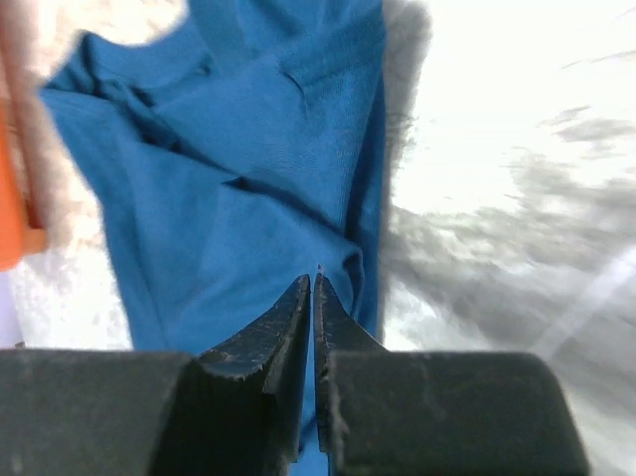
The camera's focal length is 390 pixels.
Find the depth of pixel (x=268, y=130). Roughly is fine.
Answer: 17 centimetres.
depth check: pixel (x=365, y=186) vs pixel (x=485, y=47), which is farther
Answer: Pixel (x=365, y=186).
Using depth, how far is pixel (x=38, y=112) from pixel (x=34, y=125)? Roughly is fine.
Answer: 2 centimetres.
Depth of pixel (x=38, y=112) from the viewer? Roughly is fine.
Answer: 36 centimetres.
